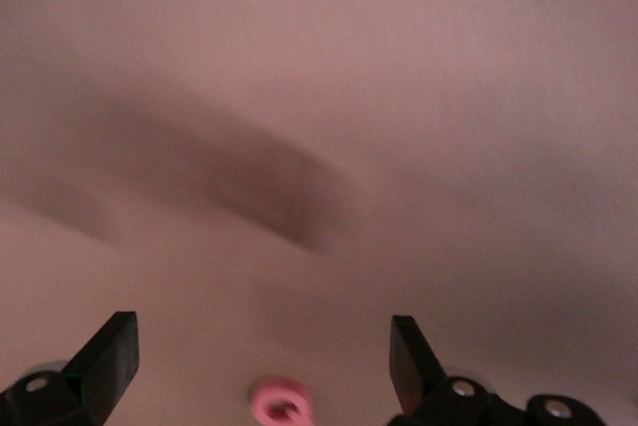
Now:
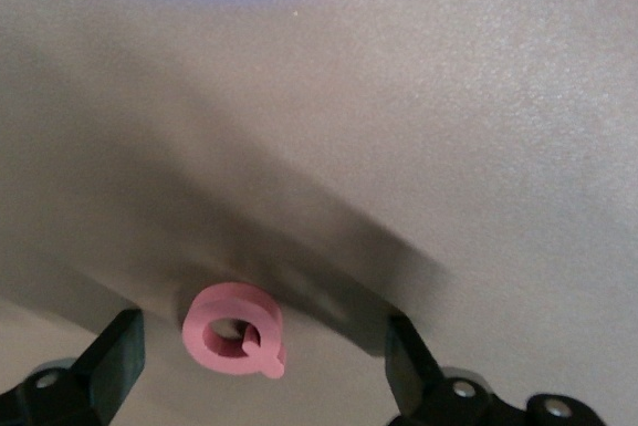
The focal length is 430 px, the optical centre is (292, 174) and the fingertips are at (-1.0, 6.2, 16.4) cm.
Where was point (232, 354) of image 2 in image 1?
[281, 418]
